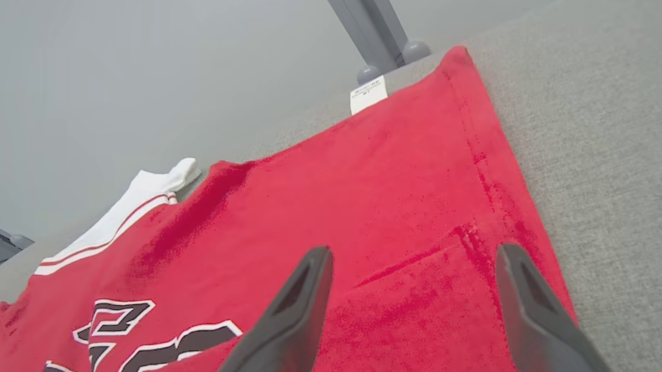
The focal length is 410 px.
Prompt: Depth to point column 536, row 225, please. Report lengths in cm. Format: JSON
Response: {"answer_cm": 13.9}

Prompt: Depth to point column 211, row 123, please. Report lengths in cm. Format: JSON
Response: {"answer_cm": 74.6}

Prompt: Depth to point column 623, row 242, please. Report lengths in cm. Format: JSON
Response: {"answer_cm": 12.1}

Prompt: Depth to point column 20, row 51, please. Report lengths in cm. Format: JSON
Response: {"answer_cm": 70.3}

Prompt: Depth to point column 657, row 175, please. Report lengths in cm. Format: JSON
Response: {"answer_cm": 13.0}

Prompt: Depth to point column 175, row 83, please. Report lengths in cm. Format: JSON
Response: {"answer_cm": 70.1}

